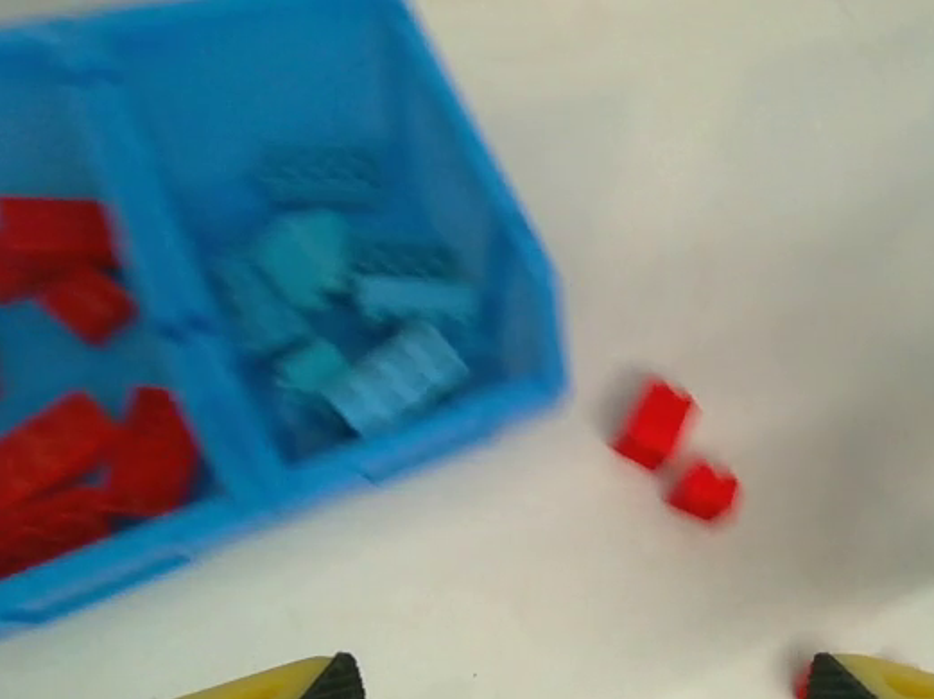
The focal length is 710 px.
Prompt: If someone at the camera is told to take the rightmost of the two, which do they pick, the studded bright red plastic brick at [648, 440] or the square red plastic brick at [45, 232]?
Response: the studded bright red plastic brick

Prompt: Would telling the robot to swing its gripper leftward in the camera frame send it away from it or toward it, with respect to the square red plastic brick at [45, 232]?
Response: toward it

Prompt: If you had to point to where the studded bright red plastic brick at [648, 440] isn't, would you point left or right of centre?
Response: left

